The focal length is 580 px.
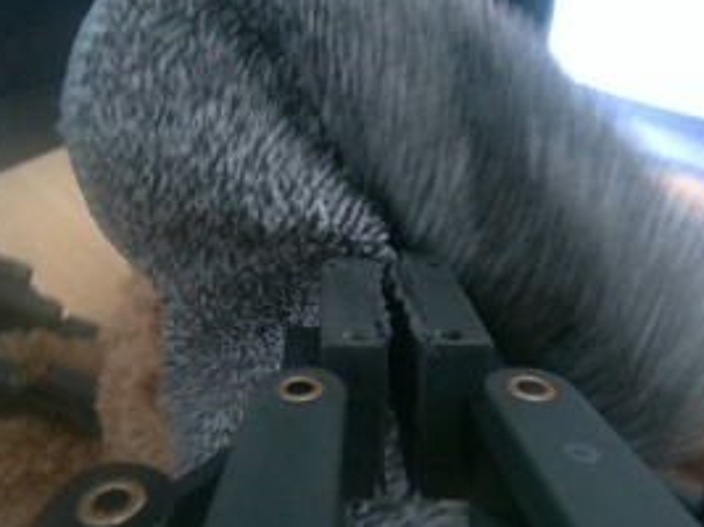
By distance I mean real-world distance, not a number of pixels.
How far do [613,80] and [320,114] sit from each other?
1.806 m

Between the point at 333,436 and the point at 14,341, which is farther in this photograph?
the point at 14,341

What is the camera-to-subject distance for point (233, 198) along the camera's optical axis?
0.341ft

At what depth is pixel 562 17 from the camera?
5.466ft

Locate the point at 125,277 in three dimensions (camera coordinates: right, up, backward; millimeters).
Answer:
(-136, -9, -338)

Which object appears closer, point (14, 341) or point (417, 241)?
point (417, 241)

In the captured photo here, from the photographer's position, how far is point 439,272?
0.094m

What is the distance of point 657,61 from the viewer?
5.157ft

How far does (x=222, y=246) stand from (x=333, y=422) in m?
0.054

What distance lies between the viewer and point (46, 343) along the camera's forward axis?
0.227m

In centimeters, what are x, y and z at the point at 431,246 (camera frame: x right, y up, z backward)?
(1.4, 0.3, -10.6)

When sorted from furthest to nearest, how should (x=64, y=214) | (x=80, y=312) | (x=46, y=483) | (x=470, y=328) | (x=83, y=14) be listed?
(x=83, y=14) > (x=64, y=214) > (x=80, y=312) > (x=46, y=483) > (x=470, y=328)

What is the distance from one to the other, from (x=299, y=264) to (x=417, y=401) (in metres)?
0.037

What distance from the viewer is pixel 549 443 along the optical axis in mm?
63

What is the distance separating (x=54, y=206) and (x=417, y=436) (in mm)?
394

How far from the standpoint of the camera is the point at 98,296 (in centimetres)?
32.7

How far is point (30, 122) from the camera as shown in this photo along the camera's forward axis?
105.2cm
